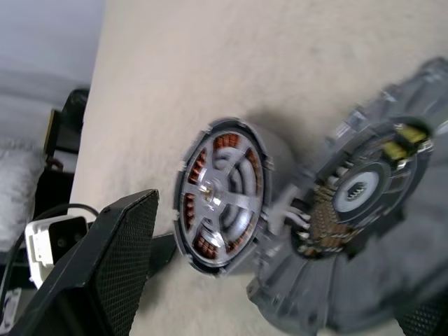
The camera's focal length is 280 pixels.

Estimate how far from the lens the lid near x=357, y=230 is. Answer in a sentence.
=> In camera coordinates, the lid near x=357, y=230 has a depth of 8.5 cm.
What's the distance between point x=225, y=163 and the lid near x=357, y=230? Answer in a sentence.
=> The distance from point x=225, y=163 to the lid near x=357, y=230 is 8.7 cm.
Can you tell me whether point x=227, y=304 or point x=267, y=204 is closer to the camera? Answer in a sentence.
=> Depth-wise, of point x=227, y=304 and point x=267, y=204, the nearer is point x=267, y=204.
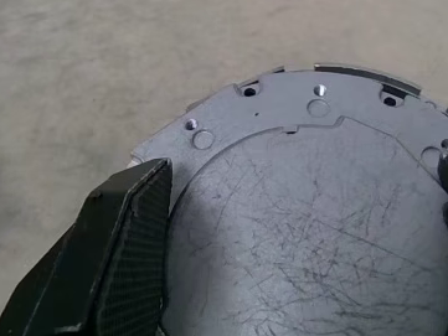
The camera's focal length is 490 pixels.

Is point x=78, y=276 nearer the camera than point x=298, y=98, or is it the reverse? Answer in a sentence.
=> Between point x=78, y=276 and point x=298, y=98, the lens is nearest to point x=78, y=276.
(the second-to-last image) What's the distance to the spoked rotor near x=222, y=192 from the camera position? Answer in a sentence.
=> Seen from the camera, the spoked rotor near x=222, y=192 lies at a depth of 15.4 cm.
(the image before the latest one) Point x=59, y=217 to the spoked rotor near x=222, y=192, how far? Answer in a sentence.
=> The distance separating point x=59, y=217 and the spoked rotor near x=222, y=192 is roughly 18.7 cm.
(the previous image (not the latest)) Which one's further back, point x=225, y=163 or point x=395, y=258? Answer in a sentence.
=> Measured from the camera, the farther of point x=225, y=163 and point x=395, y=258 is point x=225, y=163.
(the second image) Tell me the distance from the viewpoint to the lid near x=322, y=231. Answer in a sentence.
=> Looking through the camera, the lid near x=322, y=231 is about 9.6 cm away.
